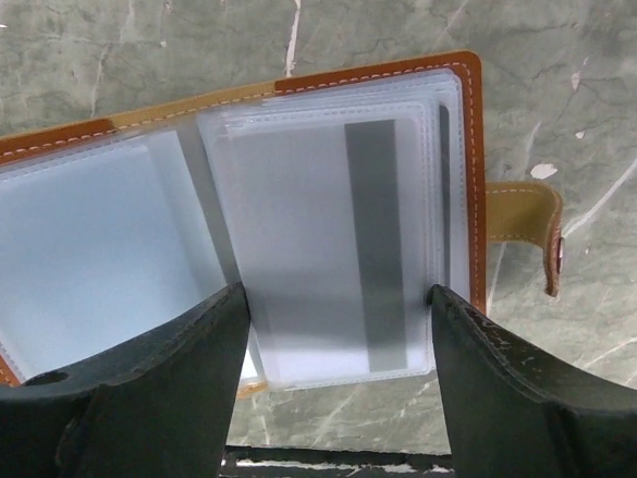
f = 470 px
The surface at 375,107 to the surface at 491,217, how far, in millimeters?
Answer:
Approximately 58 mm.
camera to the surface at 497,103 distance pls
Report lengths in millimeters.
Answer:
Approximately 136 mm.
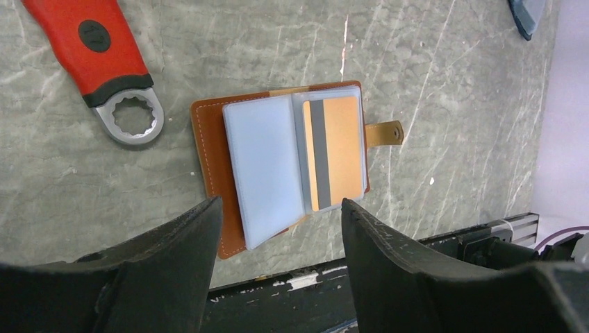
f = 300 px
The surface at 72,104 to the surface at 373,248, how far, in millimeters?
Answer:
Approximately 158 mm.
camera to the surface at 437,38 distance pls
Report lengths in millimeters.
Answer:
Approximately 340 mm.
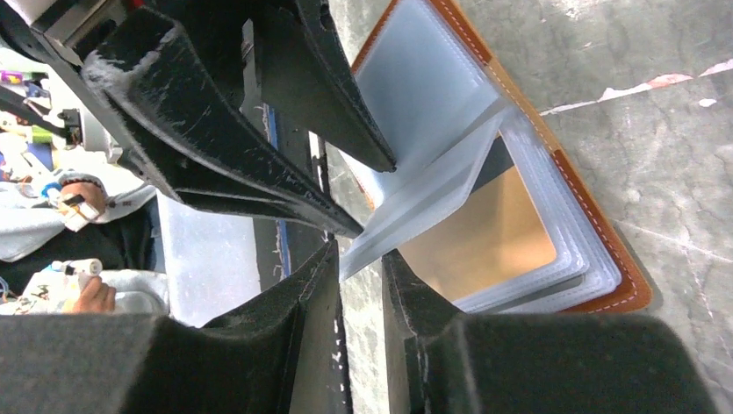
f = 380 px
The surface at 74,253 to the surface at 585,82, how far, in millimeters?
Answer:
Approximately 1193 mm.
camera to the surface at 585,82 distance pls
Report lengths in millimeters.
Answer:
Approximately 128 mm.
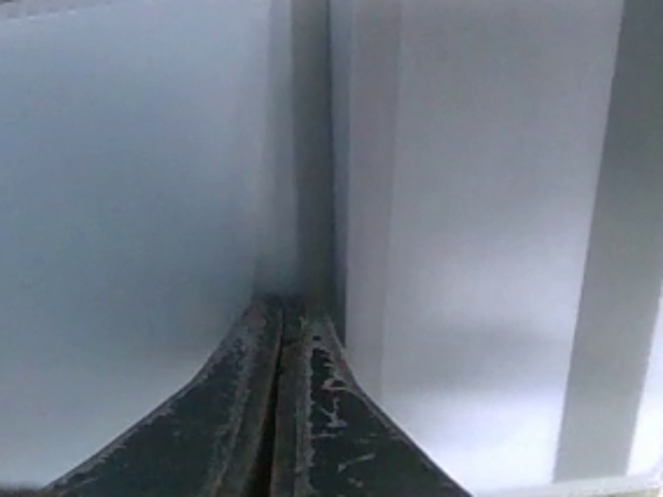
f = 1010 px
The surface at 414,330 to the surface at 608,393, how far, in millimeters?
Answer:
Approximately 36 mm.
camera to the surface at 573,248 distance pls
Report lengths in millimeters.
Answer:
Approximately 147 mm.
